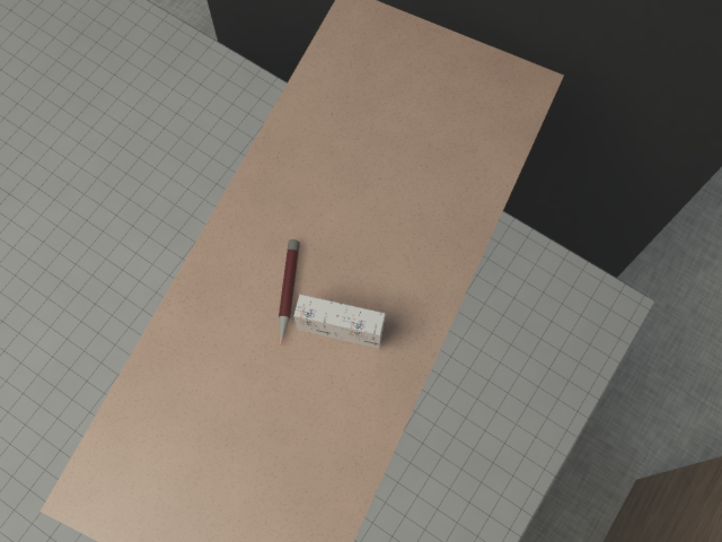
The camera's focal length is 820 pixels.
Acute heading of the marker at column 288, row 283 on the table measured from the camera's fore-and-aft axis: 4°
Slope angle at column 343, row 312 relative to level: 0°
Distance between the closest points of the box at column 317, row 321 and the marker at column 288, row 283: 1.0 cm
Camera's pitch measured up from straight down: 19°
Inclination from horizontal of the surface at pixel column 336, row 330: 89°
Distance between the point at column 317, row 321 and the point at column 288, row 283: 7.7 cm
